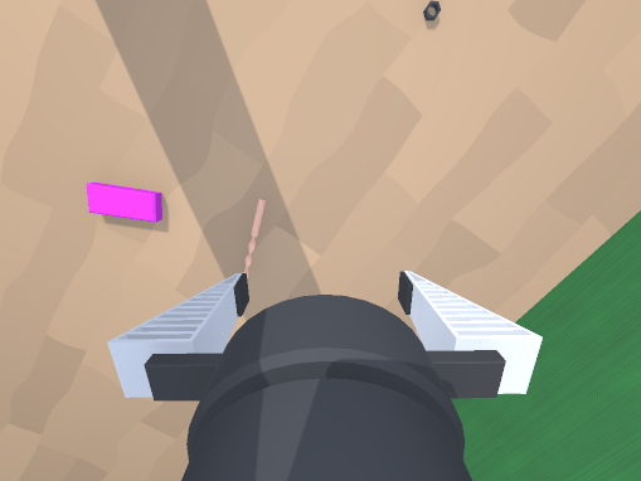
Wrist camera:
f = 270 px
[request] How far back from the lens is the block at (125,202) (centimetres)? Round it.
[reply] 23 cm
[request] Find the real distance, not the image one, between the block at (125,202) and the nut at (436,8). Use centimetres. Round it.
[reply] 28 cm
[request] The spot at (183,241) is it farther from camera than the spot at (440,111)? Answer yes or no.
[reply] Yes
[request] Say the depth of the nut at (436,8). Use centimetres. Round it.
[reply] 19 cm
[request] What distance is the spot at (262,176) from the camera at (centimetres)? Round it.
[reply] 23 cm
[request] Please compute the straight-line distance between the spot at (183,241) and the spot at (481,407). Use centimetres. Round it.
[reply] 58 cm
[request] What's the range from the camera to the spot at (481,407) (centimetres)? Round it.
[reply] 51 cm
